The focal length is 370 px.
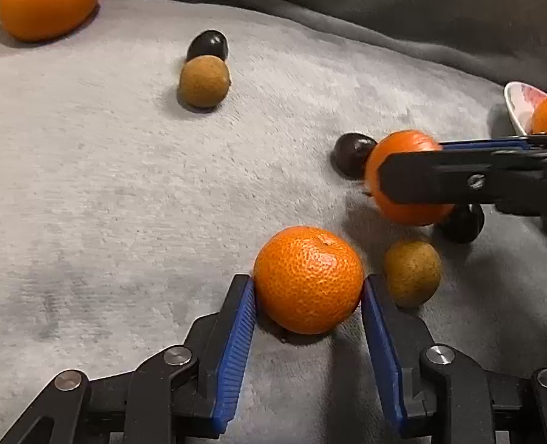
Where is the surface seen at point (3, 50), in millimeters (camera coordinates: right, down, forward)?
(-171, -100, 168)

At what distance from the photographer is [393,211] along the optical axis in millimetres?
142

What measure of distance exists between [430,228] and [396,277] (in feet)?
0.161

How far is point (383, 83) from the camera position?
0.792ft

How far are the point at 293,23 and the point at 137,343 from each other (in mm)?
247

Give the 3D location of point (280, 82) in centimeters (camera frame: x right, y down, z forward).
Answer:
(0.3, -8.2, 20.9)

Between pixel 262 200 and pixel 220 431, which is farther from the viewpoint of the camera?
pixel 262 200

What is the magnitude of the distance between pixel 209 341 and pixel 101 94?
0.143 meters

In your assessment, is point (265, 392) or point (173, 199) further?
point (173, 199)

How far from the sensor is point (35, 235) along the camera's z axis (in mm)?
120

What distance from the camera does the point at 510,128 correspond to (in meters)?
0.262

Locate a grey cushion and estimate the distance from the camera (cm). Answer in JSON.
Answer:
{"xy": [13, 210], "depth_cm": 12.2}

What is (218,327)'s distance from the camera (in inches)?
3.68

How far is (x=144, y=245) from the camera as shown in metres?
0.131

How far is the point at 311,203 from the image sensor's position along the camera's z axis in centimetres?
16.4

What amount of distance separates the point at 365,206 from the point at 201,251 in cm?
8.0

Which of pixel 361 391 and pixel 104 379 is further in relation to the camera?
pixel 361 391

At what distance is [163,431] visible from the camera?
0.197 feet
